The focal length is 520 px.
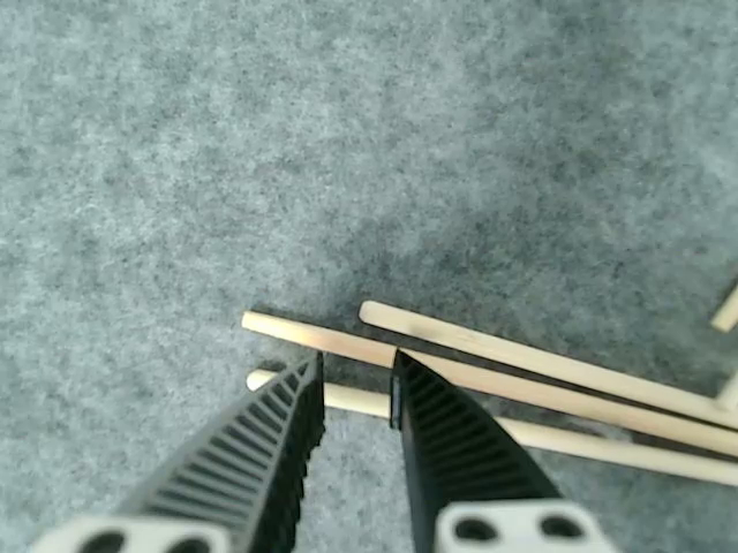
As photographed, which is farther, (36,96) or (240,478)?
(36,96)

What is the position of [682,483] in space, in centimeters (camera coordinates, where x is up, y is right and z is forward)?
(-5.5, 8.4, 13.9)

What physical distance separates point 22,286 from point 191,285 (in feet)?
0.150

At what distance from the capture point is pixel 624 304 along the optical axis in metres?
0.136

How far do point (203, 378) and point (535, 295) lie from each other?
0.091 meters

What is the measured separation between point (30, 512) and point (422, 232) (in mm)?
133

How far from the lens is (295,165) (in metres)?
0.136

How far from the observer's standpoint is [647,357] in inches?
5.39

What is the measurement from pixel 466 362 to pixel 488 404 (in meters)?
0.013

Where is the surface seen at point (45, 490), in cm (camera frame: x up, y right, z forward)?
(-5.9, -8.9, 14.4)

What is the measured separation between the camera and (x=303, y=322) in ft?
0.454

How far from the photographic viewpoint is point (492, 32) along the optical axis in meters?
0.133

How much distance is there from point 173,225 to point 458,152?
0.253 feet

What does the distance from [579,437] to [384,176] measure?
0.085 m

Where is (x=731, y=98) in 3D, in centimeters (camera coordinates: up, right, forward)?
(4.6, 9.3, 13.2)

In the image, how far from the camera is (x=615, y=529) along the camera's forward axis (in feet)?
0.459

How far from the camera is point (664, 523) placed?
0.457 ft

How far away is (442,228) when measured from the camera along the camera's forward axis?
0.447 ft

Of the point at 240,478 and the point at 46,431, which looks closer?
the point at 240,478

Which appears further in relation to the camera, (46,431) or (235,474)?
(46,431)

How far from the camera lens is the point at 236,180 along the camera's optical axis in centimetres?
13.7
